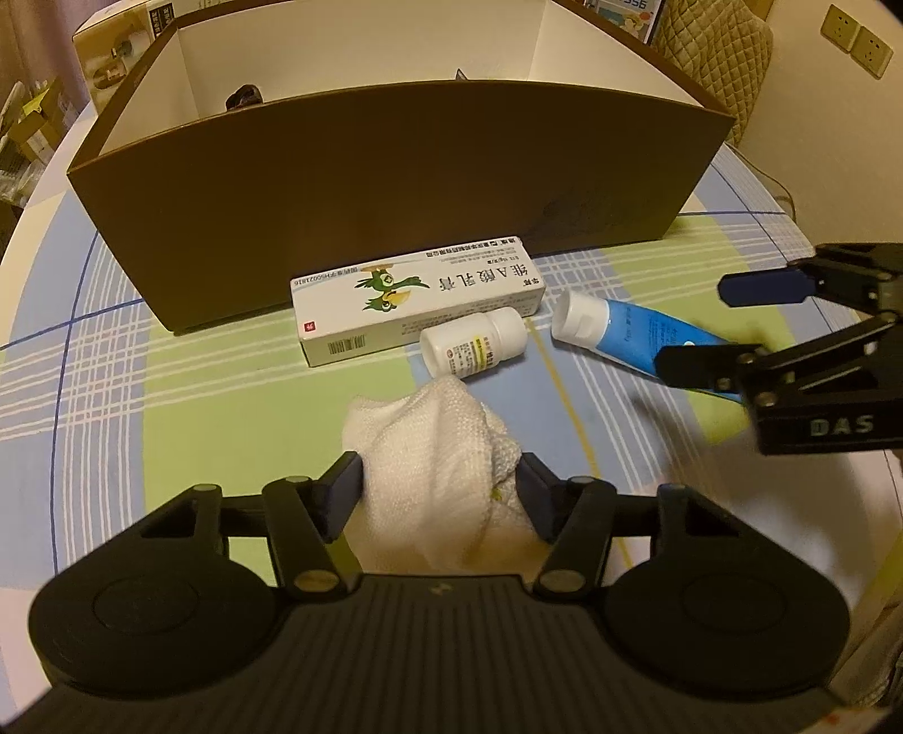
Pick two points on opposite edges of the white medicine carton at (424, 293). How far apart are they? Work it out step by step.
Physical size: about 12.4 cm
Endpoints: (297, 324), (536, 267)
Apparent size = sqrt((536 - 297)^2 + (324 - 267)^2) = 246 px
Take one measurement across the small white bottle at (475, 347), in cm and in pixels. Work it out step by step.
Physical size: about 2.7 cm
Endpoints: (466, 316), (483, 371)
Apparent size = sqrt((483 - 466)^2 + (371 - 316)^2) = 58 px
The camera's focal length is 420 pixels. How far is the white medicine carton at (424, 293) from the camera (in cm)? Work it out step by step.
Depth = focal length * physical size / apparent size = 420 * 12.4 / 246 = 21.2 cm
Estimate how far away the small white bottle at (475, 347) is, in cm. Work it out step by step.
Depth = focal length * physical size / apparent size = 420 * 2.7 / 58 = 19.6 cm
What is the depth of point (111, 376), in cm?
18.9
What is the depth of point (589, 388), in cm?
21.4
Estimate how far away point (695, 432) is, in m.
0.205
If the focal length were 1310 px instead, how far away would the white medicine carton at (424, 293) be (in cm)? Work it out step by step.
Depth = focal length * physical size / apparent size = 1310 * 12.4 / 246 = 66.0 cm
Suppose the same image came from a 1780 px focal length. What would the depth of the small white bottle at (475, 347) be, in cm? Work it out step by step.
Depth = focal length * physical size / apparent size = 1780 * 2.7 / 58 = 82.9 cm
